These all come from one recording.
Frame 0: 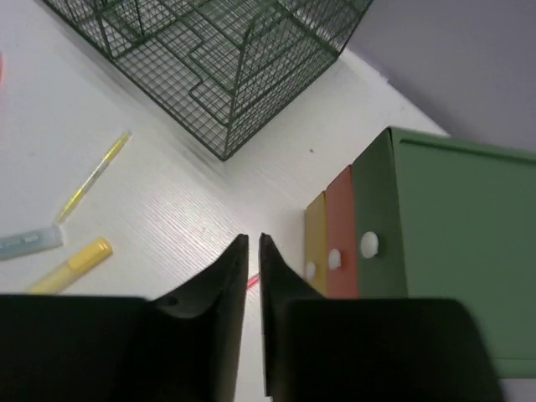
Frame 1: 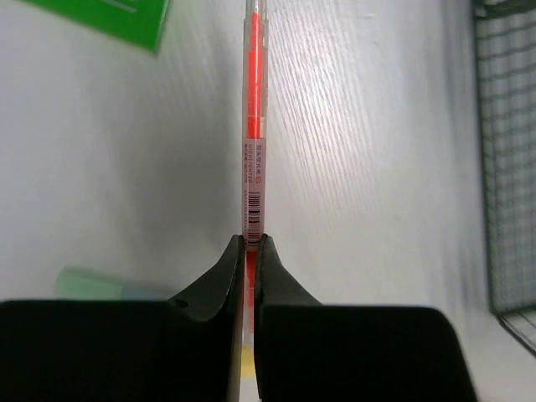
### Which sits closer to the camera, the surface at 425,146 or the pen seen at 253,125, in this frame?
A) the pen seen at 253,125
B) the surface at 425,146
A

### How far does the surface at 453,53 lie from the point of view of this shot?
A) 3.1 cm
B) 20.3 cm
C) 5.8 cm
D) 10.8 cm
B

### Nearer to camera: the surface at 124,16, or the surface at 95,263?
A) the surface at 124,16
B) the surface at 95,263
A

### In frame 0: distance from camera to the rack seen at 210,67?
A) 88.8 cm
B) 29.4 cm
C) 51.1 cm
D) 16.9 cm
C

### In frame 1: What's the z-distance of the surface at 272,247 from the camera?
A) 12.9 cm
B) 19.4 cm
A

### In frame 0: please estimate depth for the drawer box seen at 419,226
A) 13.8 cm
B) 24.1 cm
B

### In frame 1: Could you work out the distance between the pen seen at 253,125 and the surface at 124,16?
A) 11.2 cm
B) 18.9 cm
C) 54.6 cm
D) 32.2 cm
A

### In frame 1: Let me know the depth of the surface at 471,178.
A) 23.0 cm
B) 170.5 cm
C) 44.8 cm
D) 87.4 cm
A

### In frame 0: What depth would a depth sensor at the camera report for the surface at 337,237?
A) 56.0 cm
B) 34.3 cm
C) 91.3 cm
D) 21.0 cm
B

